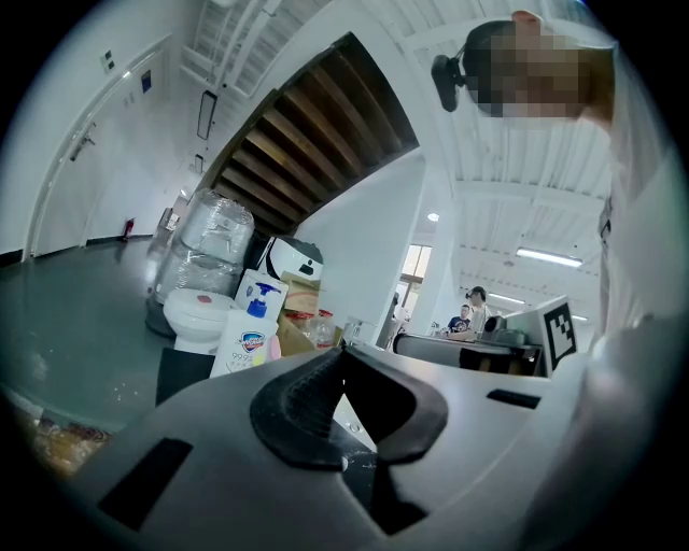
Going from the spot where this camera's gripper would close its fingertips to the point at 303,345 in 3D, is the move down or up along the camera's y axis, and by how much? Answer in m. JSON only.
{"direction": "down", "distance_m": 0.353}

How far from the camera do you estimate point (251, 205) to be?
1867 millimetres

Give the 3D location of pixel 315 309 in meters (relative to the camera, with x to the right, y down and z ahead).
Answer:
(-0.225, 0.299, 1.269)

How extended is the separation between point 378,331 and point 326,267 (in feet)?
2.71

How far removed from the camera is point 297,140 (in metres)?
1.28

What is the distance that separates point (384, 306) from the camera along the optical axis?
1.22 m

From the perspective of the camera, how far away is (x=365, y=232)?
1.55 meters

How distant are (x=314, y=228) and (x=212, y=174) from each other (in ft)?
4.59

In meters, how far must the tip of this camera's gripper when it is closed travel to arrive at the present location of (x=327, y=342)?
1.28

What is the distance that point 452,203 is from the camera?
71.54 inches

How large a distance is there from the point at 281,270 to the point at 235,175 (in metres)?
1.33

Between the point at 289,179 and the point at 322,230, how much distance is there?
2.473ft

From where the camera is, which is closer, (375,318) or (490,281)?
(375,318)

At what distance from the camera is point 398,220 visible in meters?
1.39

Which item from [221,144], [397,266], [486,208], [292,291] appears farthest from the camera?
[221,144]

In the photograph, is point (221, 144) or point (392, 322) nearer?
point (392, 322)

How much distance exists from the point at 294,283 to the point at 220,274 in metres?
0.56

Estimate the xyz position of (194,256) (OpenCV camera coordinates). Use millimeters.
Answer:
(-990, -103, 846)

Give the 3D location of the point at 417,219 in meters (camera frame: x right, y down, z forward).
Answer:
(0.669, -0.489, 1.374)

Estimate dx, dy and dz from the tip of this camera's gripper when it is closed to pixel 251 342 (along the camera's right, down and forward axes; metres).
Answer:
(-0.158, 0.061, 0.120)

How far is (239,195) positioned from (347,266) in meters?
1.64

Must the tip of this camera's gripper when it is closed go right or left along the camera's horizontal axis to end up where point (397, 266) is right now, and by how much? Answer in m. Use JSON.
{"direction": "right", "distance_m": 0.423}

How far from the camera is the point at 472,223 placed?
7.541ft

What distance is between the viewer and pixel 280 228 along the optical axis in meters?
2.25

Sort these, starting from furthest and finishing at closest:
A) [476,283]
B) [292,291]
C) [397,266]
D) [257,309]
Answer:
[476,283], [397,266], [292,291], [257,309]

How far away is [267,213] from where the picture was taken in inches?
80.45

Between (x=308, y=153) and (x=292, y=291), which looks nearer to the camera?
(x=292, y=291)
